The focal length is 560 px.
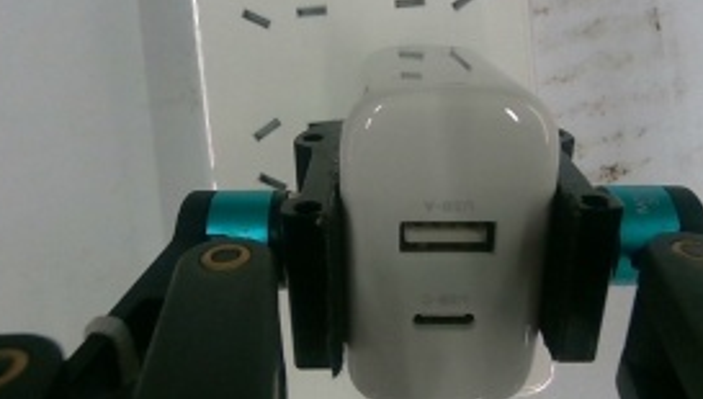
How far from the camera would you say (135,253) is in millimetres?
179

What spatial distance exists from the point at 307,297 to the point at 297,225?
0.012 meters

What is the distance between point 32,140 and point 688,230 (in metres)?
0.180

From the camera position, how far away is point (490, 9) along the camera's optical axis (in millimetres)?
141

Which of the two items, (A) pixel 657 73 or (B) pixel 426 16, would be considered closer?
(B) pixel 426 16

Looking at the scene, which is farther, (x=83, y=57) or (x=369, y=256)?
(x=83, y=57)

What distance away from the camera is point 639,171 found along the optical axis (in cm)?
17.0

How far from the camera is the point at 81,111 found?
0.582 feet

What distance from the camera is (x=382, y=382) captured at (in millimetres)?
99

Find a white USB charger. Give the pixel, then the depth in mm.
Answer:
(444, 148), 84 mm

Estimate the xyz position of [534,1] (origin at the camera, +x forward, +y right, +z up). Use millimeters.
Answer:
(169, 56, 61)

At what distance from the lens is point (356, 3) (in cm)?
14.3

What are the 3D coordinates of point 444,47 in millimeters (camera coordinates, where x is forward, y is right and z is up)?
(140, 24, 38)

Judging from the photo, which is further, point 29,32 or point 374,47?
point 29,32

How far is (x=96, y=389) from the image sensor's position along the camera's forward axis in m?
0.066

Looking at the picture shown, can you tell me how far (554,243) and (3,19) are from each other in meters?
0.177

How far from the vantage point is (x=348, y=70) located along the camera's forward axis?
0.472 ft
